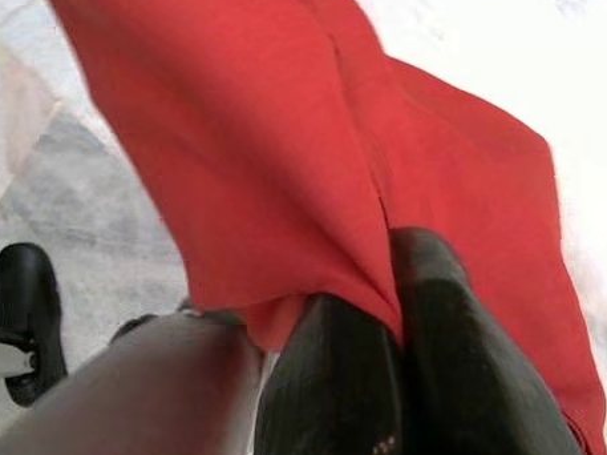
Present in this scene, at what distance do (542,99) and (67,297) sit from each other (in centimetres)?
62.0

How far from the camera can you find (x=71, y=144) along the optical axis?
645 millimetres

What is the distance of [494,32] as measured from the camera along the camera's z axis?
645mm

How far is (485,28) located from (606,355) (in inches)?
16.53

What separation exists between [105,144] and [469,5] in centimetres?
46.8

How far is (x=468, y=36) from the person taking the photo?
0.645 metres

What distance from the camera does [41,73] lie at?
2.117ft

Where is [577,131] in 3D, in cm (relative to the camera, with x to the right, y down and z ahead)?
(32.6, -11.5, 64.7)

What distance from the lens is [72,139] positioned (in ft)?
2.114

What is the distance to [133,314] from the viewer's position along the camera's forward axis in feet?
2.111

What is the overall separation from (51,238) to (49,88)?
18.3cm

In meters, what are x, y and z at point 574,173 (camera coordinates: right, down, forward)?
(0.325, -0.064, 0.650)

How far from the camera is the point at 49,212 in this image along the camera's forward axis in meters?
0.645

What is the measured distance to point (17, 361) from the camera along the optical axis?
1.845 ft

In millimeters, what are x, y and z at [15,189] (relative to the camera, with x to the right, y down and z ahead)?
(-353, -46, 646)

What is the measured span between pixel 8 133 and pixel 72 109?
3.35 inches

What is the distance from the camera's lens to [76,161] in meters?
0.644
